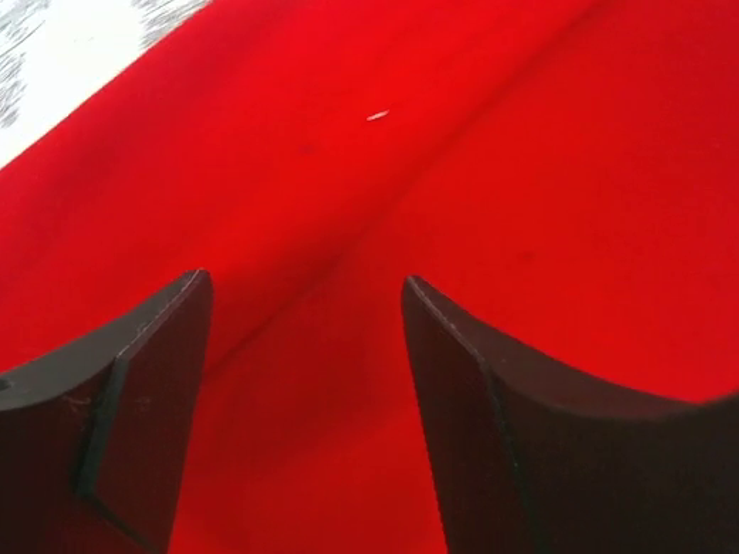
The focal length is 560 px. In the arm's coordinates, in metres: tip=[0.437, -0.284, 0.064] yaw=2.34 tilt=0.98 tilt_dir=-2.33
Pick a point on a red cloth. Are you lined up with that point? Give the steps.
Red cloth: pixel (556, 34)
Where the gripper would land if lowered straight down: (310, 283)
Offset right in the picture ≈ 0.084 m
Offset up in the picture ≈ 0.086 m
Picture right, in the arm's axes = (cos(yaw), sin(yaw)) = (cos(2.34), sin(2.34)) = (-0.696, 0.718)
Picture up, in the arm's axes = (-sin(yaw), cos(yaw)) = (-0.718, -0.696)
Move = offset right · picture right + offset up · picture up = 0.084 · (-0.696, 0.718) + 0.086 · (-0.718, -0.696) = (-0.120, 0.000) m
New position = tip + move = (0.437, -0.284) + (-0.120, 0.000) = (0.317, -0.284) m
Length of the move = √((-0.120)² + 0.000²) = 0.120 m
Lined up (within 0.02 m)? 0.120 ≥ 0.02, so no
